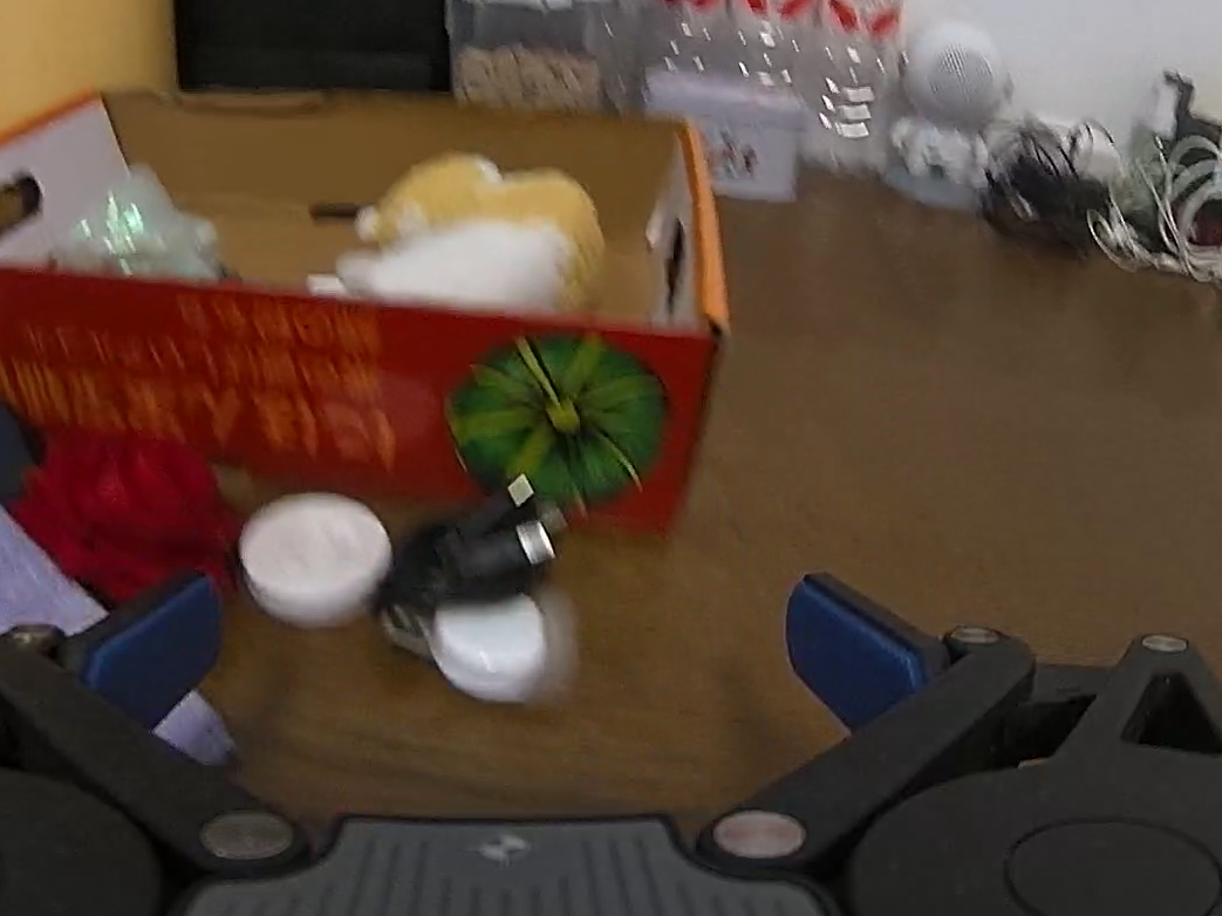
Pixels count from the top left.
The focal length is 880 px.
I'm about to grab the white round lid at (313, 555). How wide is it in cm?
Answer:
Approx. 4.1 centimetres.
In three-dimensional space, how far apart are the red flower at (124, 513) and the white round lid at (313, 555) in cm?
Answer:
Approx. 5.3 centimetres.
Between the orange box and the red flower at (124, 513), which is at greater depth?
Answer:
The orange box.
